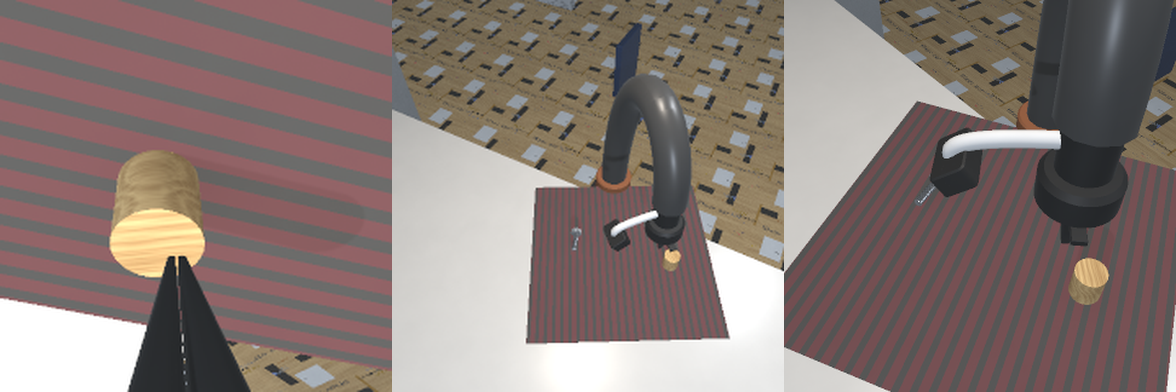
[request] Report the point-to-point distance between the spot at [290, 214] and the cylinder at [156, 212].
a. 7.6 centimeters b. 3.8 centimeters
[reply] a. 7.6 centimeters
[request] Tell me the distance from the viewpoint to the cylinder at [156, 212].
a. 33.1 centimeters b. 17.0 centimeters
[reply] b. 17.0 centimeters
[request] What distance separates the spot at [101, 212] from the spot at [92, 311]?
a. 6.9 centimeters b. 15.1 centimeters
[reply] a. 6.9 centimeters
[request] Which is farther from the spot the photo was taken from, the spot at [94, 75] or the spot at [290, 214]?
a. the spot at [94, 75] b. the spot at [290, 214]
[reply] b. the spot at [290, 214]
